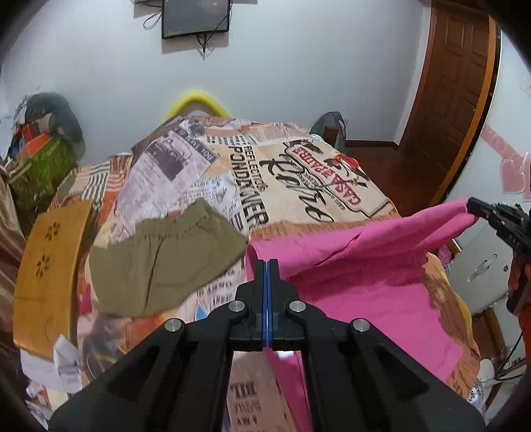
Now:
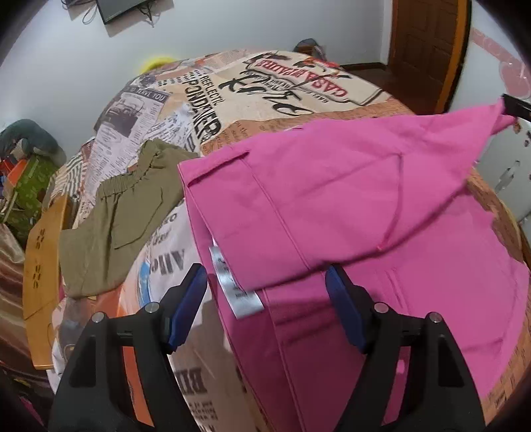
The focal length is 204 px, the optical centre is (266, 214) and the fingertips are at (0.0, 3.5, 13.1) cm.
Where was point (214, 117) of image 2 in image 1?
[263, 208]
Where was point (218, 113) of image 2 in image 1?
[265, 205]
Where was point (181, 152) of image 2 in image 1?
[229, 226]
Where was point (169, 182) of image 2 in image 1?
[216, 248]
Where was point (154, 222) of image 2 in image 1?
[202, 278]
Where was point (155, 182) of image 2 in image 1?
[201, 241]
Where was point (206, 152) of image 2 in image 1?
[255, 239]
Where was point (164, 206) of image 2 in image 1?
[212, 268]
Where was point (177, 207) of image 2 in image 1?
[228, 276]
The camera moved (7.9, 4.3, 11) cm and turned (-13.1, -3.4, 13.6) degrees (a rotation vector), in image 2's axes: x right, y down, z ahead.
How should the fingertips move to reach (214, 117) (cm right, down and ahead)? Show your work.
In image 1: (263, 208)
Lens distortion: too large to triangulate
Depth by eye ≈ 26.6 cm
Right of the camera ≈ -7.5 cm
Down from the camera ≈ -14.0 cm
From the fingertips = (right, down, depth) − fingertips = (-7.5, -14.0, 26.6) − (0.0, 3.5, 13.1) = (-7.5, -17.5, 13.5) cm
If I closed now, would that point be between the fingertips? no
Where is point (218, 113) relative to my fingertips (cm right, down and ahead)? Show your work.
In image 1: (265, 205)
Lens distortion: too large to triangulate
Depth by eye ≈ 27.4 cm
Right of the camera ≈ -7.2 cm
Down from the camera ≈ -15.1 cm
From the fingertips = (right, down, depth) − fingertips = (-7.2, -15.1, 27.4) − (0.0, 3.5, 13.1) = (-7.2, -18.6, 14.3) cm
If I closed now, would that point be between the fingertips? no
